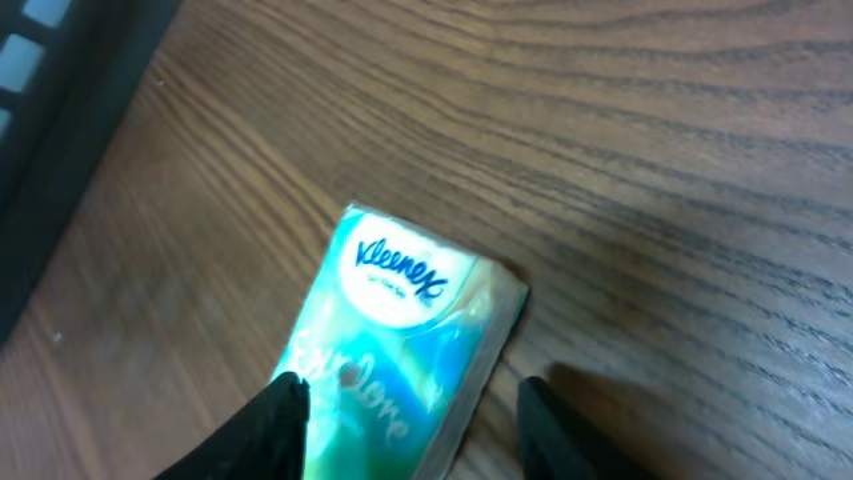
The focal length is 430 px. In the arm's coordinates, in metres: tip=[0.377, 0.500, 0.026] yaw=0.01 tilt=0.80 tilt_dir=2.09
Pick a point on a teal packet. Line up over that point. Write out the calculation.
Teal packet: at (413, 306)
Spot straight below the gripper: (431, 394)
Gap right in the picture ≈ -0.005 m
Gap up in the picture ≈ 0.020 m
Picture right, in the arm's axes = (cos(yaw), sin(yaw)) = (cos(0.01), sin(0.01)) = (1.000, 0.010)
Picture up, in the arm's axes = (-sin(yaw), cos(yaw)) = (-0.010, 1.000)
Move = gap right * picture right + gap up * picture up = -0.005 * (1.000, 0.010) + 0.020 * (-0.010, 1.000) = (-0.005, 0.020) m
Target = tip + move = (0.377, 0.500) + (-0.005, 0.020) = (0.372, 0.520) m
Distance to move = sqrt((-0.005)^2 + 0.020^2) = 0.021 m
Lined up already (within 0.02 m)? 0.021 >= 0.02, so no
